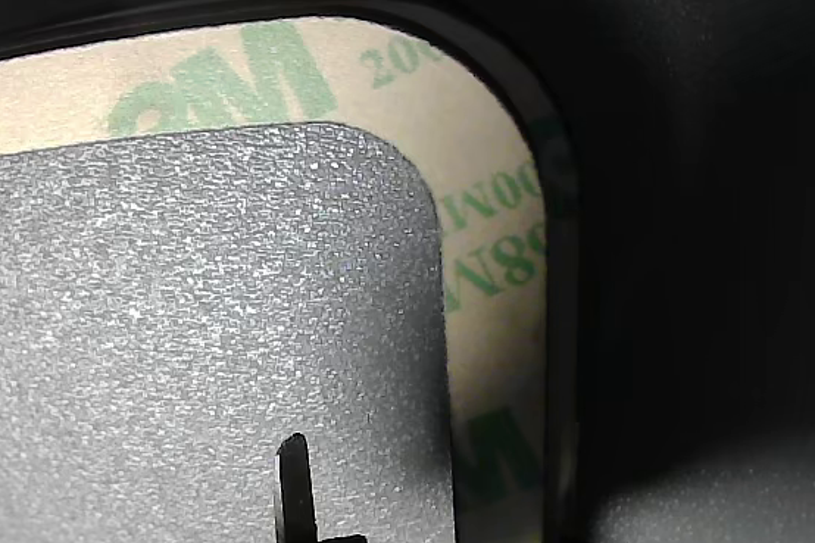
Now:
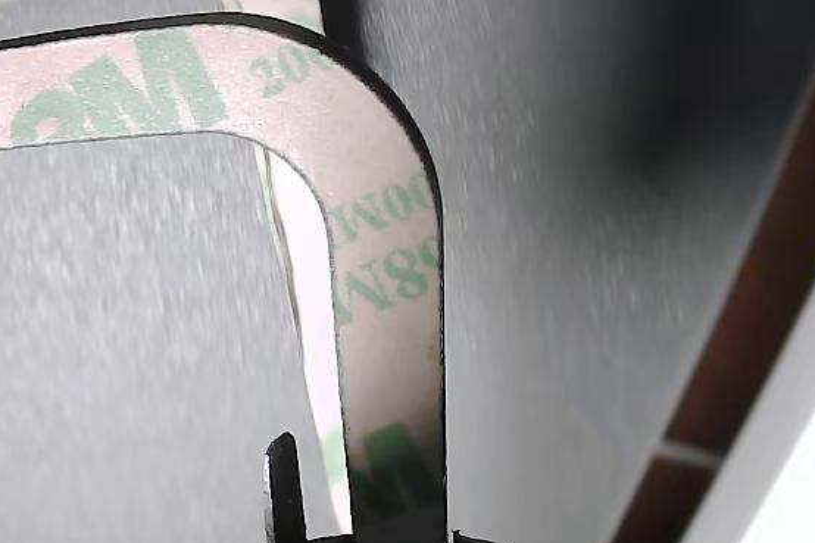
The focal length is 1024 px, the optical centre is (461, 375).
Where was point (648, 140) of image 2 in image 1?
out of view
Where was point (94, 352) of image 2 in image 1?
out of view
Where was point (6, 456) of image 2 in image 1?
out of view
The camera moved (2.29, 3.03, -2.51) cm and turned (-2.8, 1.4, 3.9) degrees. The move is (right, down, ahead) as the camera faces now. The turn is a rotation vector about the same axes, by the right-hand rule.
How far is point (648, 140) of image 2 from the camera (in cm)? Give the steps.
Same point in image 1: out of view, so can't triangulate
Estimated depth: about 15.6 cm
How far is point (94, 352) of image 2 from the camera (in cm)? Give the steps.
Same point in image 1: out of view, so can't triangulate
Estimated depth: about 17.8 cm
